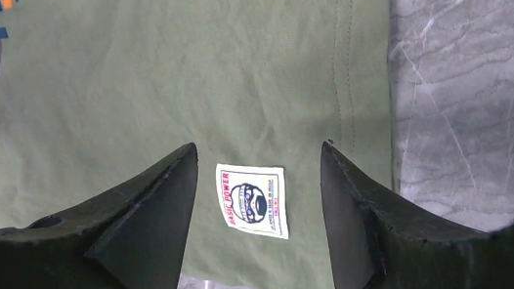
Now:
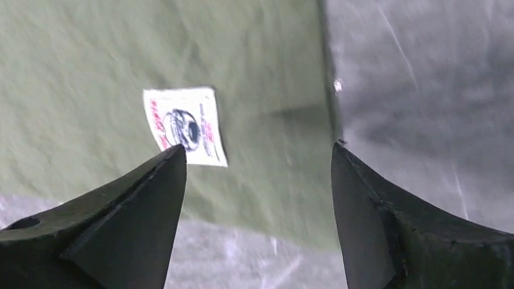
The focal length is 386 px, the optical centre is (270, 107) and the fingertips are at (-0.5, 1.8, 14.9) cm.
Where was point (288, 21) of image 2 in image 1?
[361, 119]
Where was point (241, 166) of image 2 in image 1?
[302, 240]
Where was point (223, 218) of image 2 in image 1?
[276, 288]
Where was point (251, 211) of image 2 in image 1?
[307, 284]
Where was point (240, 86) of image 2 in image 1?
[310, 168]
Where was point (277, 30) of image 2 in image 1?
[350, 126]
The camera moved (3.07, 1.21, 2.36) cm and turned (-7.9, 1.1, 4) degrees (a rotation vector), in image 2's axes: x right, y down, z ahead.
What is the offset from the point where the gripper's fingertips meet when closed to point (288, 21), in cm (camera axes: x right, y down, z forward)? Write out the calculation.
Same point in image 1: (361, 119)
Lens distortion: small
With the camera's turn undone = (361, 119) rotated by (7.9, -1.1, -4) degrees = (353, 60)
Shift in x = 353 - 288 = 65 px
Pixels from centre = 353 - 270 = 83 px
Depth = (focal length × move right - pixels from centre × move ahead) / shift = (386 × 3.07 - 83 × 2.36) / 65 = (1185.02 - 195.88) / 65 = 989.14 / 65 = 15.2 cm
Right of the camera = (x - centre x) × depth / focal length = (288 - 270) × 15.2 / 386 = 0.7 cm
Down from the camera = (y - centre y) × depth / focal length = (21 - 107) × 15.2 / 386 = -3.4 cm
Offset = (right, down, depth) - fingertips = (0.7, -3.4, 15.2) - (-0.5, 1.8, 14.9) = (1.2, -5.2, 0.3) cm
Would the fingertips close on that exact spot? no
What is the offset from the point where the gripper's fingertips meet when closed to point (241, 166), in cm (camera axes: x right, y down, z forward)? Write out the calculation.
Same point in image 1: (302, 240)
Lens distortion: small
With the camera's turn undone = (302, 240) rotated by (7.9, -1.1, -4) degrees = (301, 181)
Shift in x = 301 - 241 = 60 px
Pixels from centre = 301 - 270 = 31 px
Depth = (focal length × move right - pixels from centre × move ahead) / shift = (386 × 3.07 - 31 × 2.36) / 60 = (1185.02 - 73.16) / 60 = 1111.86 / 60 = 18.5 cm
Right of the camera = (x - centre x) × depth / focal length = (241 - 270) × 18.5 / 386 = -1.4 cm
Down from the camera = (y - centre y) × depth / focal length = (166 - 107) × 18.5 / 386 = 2.8 cm
Offset = (right, down, depth) - fingertips = (-1.4, 2.8, 18.5) - (-0.5, 1.8, 14.9) = (-0.9, 1.0, 3.6) cm
Would the fingertips close on that exact spot? no
